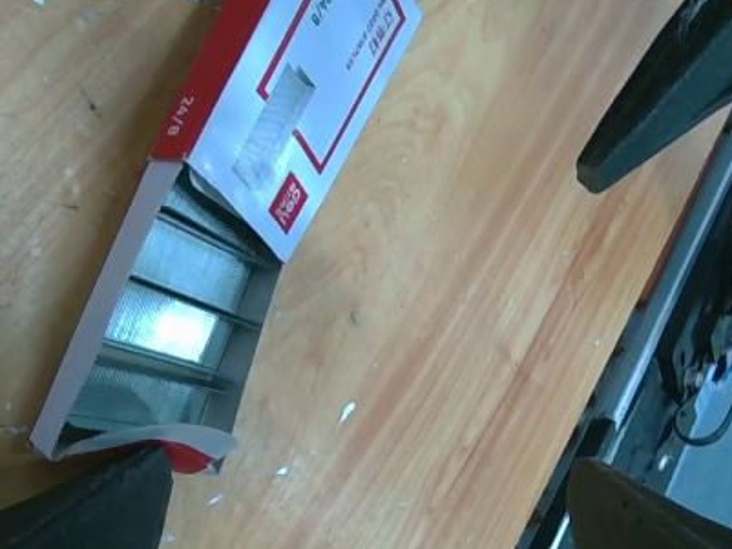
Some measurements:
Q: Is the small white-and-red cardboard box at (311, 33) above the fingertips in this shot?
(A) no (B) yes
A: (B) yes
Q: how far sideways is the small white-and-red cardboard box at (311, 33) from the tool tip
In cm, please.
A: Left by 1.1 cm.
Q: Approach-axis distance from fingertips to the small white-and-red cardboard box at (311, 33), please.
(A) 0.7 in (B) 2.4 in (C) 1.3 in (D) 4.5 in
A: (B) 2.4 in
